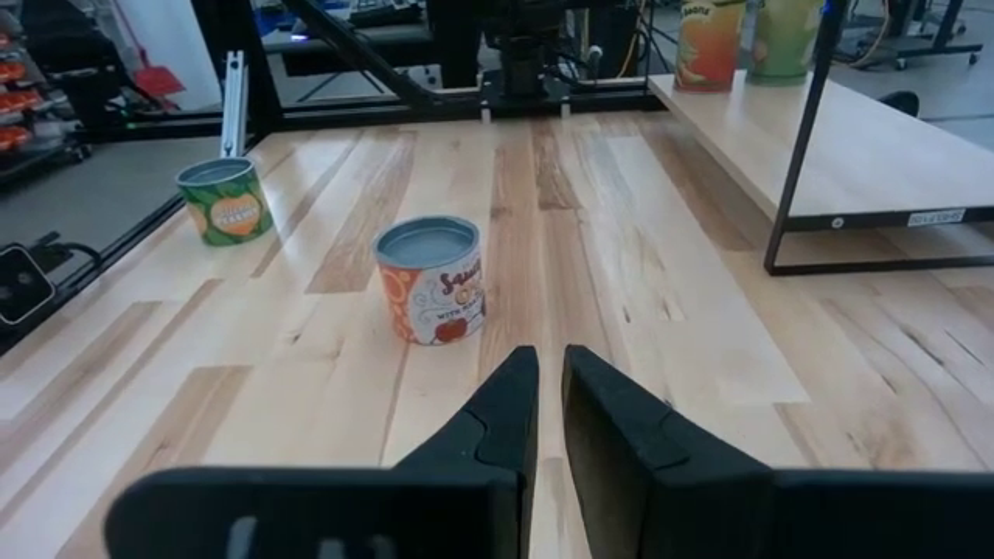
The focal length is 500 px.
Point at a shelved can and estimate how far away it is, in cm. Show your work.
Location: (705, 47)
Edges: (677, 43), (738, 46)
Apparent span = √((738 − 677)² + (46 − 43)²) = 61 px
Actual span ≈ 6.5 cm
Distance from the camera = focal length × actual span / apparent span = 500 × 6.5 / 61 = 53.3 cm
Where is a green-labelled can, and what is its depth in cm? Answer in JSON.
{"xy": [219, 184], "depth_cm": 43.5}
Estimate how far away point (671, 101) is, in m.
0.575
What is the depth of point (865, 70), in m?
3.608
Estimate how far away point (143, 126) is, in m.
0.757
